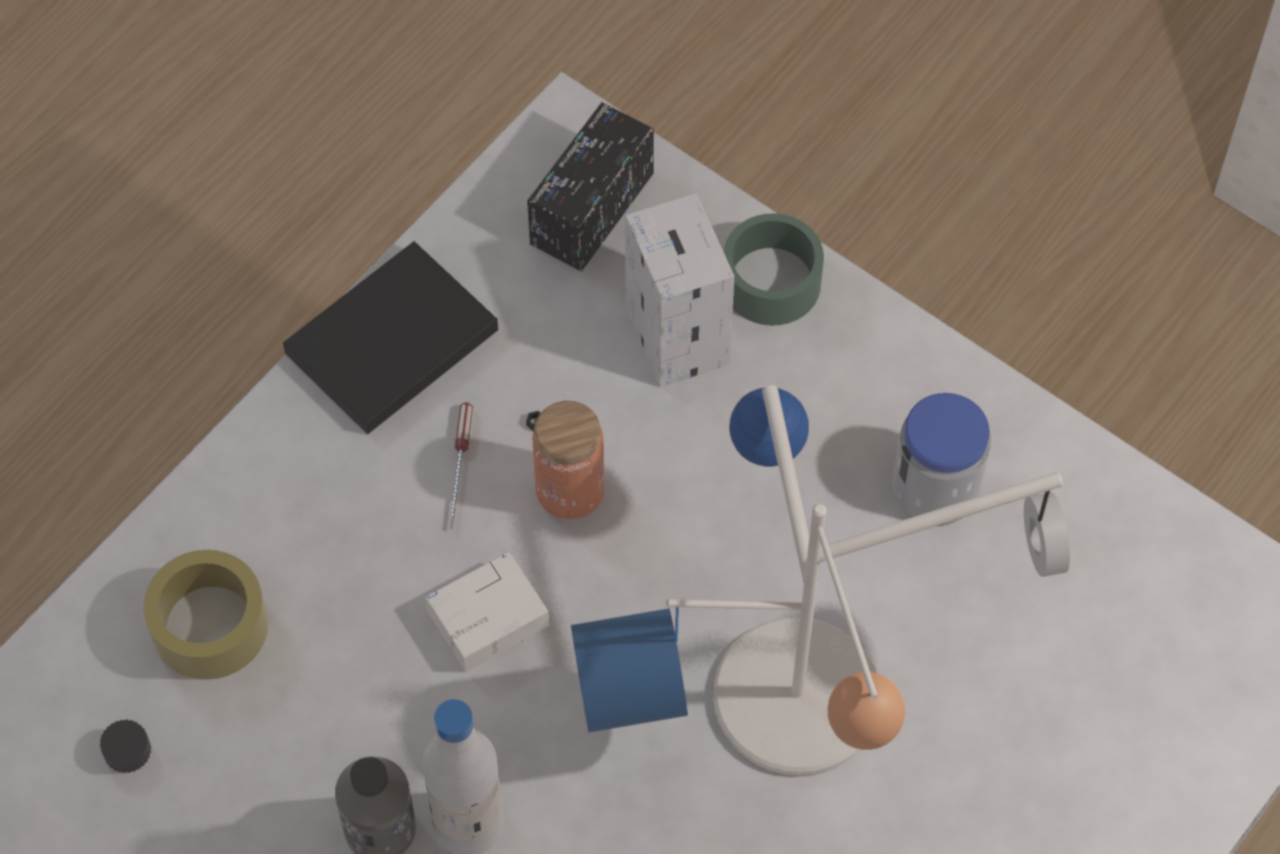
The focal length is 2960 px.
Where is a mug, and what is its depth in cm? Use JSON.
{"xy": [629, 670], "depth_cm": 240.2}
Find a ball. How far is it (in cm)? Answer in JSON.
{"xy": [866, 713], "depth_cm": 212.2}
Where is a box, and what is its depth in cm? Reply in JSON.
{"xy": [591, 186], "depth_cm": 271.9}
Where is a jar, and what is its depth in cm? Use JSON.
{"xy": [568, 460], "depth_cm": 254.4}
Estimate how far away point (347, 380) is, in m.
2.69
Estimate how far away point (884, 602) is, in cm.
260.6
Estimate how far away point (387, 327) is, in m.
2.71
